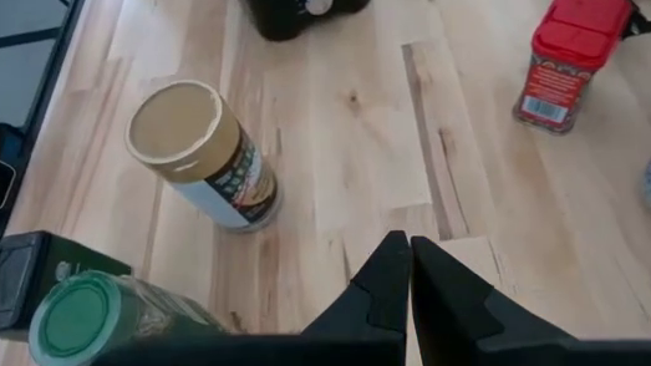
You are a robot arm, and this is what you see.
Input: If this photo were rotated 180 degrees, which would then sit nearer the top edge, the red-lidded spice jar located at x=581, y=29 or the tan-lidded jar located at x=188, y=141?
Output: the tan-lidded jar
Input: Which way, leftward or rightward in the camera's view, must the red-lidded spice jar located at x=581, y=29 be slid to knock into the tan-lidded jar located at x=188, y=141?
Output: leftward
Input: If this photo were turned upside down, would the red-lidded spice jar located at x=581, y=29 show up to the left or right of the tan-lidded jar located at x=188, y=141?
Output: left
